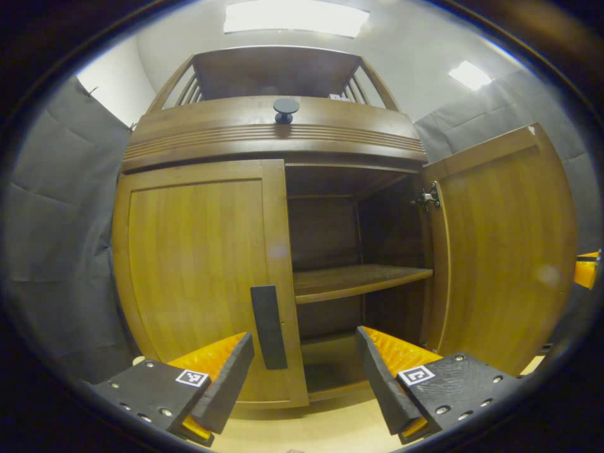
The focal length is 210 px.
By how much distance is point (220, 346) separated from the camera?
3.90 inches

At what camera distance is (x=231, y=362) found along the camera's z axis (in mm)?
84

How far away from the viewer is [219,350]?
0.094 meters

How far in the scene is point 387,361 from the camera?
0.076 metres

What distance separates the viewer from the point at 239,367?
0.091 m

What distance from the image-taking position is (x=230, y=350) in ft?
0.321

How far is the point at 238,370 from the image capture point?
0.087 metres

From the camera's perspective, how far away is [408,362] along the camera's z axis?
0.227 ft
